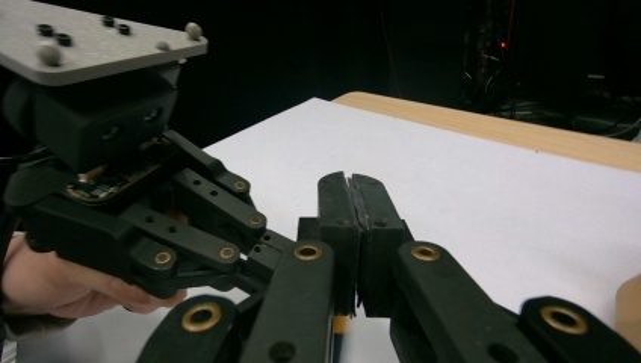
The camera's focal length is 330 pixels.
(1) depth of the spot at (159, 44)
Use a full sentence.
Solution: Relative to the camera, the spot at (159, 44) sits at a depth of 4.9 in.
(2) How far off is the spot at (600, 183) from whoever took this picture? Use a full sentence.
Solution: Relative to the camera, the spot at (600, 183) sits at a depth of 11.8 in.
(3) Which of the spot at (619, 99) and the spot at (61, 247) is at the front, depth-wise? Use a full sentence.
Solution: Looking at the spot at (619, 99) and the spot at (61, 247), the camera sits closer to the spot at (61, 247).
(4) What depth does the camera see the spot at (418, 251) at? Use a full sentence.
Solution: The estimated depth of the spot at (418, 251) from the camera is 2.8 in.
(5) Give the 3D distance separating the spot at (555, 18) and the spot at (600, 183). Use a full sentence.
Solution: The spot at (600, 183) lies at a distance from the spot at (555, 18) of about 68.3 in.
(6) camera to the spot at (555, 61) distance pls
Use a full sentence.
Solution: The distance from the camera to the spot at (555, 61) is 65.3 in.
